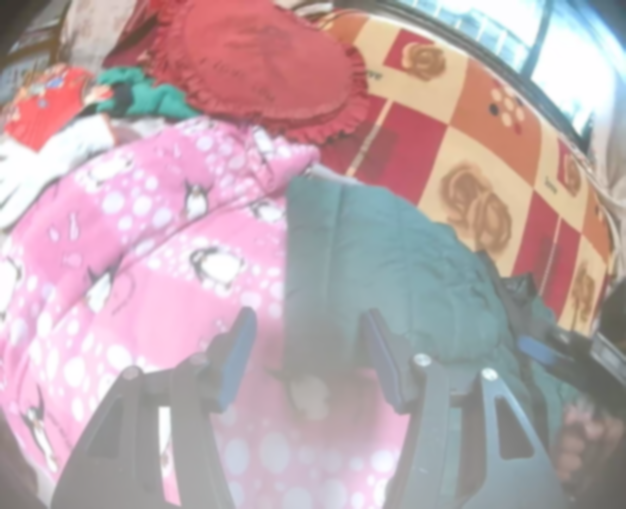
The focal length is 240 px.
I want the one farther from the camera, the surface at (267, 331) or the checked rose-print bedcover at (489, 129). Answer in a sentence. The checked rose-print bedcover at (489, 129) is farther.
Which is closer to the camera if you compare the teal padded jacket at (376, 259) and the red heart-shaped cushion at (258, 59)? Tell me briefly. The teal padded jacket, by the look of it.
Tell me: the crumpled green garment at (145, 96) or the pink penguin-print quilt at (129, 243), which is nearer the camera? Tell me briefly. The pink penguin-print quilt.
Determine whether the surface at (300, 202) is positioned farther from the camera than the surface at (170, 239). no
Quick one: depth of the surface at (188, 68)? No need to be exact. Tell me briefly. Somewhere near 23 centimetres.
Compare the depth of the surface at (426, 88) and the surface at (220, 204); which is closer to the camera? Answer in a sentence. Pretty sure it's the surface at (220, 204).
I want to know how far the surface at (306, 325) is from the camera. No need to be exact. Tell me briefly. Depth: 13 centimetres.
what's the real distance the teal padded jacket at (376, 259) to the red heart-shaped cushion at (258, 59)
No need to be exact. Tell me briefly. Looks like 35 centimetres.
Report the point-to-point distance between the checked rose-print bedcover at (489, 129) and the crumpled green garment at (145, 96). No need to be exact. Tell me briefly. Best guess: 62 centimetres.
